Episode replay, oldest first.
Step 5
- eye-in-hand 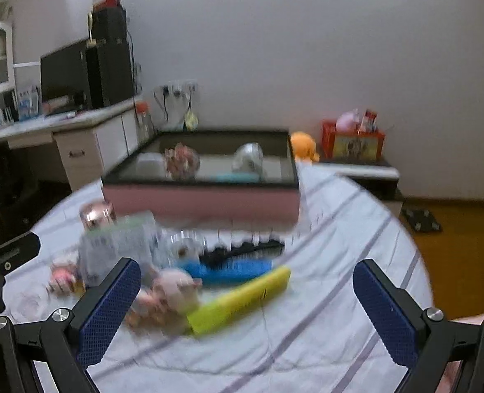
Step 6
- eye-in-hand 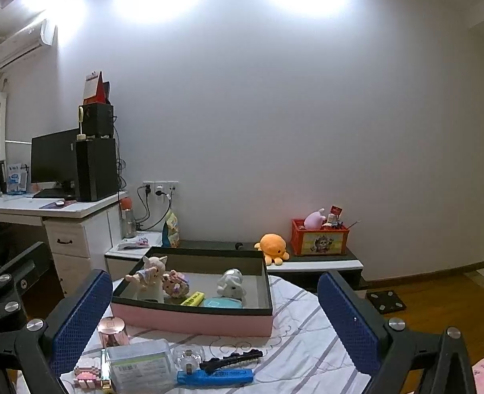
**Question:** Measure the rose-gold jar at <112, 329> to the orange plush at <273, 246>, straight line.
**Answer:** 104.9cm

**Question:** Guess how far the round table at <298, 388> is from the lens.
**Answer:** 24.5cm

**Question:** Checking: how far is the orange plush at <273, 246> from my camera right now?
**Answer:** 127.0cm

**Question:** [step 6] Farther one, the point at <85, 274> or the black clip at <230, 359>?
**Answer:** The point at <85, 274>

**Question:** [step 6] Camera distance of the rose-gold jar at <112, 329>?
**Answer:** 28.2cm

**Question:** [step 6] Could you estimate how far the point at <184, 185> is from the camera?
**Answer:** 151.5cm

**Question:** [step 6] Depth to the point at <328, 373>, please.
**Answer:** 26.5cm

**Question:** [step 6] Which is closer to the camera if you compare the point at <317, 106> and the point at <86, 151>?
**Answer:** The point at <86, 151>

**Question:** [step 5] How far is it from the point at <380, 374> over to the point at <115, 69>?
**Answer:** 152.2cm

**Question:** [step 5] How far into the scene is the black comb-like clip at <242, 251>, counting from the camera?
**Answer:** 26.2cm

